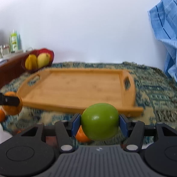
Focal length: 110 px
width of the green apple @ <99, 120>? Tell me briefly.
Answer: The breadth of the green apple @ <99, 120> is about 4.5 centimeters.
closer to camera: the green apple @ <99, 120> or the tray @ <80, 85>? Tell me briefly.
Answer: Depth-wise, of the green apple @ <99, 120> and the tray @ <80, 85>, the nearer is the green apple.
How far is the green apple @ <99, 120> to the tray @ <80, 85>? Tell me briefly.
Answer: The direct distance between the green apple @ <99, 120> and the tray @ <80, 85> works out to 25.9 centimeters.
